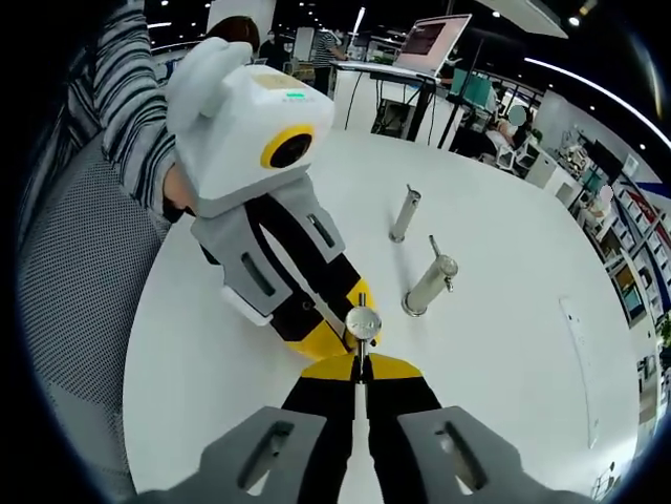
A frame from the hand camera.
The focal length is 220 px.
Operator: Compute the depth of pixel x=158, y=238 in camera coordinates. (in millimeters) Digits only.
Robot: 205
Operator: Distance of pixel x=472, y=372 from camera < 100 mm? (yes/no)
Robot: no
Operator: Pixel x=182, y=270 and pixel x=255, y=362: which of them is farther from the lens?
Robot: pixel x=182, y=270
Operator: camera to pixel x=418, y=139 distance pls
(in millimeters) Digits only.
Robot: 1770
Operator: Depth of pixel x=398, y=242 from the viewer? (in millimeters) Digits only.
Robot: 247
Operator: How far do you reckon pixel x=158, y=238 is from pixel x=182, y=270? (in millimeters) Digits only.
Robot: 89
